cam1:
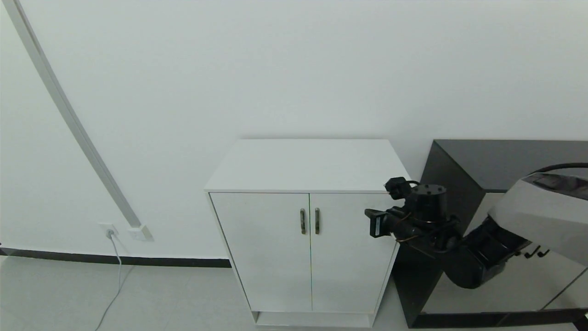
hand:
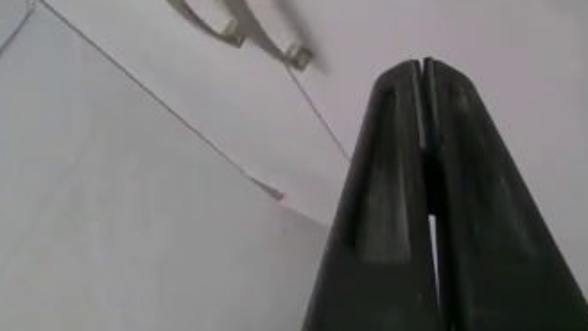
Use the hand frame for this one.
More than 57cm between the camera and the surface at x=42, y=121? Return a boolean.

true

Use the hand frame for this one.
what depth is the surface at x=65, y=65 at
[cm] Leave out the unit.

128.5

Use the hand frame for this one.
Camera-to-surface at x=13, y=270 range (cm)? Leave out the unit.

114.4

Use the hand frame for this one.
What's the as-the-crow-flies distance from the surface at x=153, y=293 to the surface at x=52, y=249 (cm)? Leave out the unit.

23.3

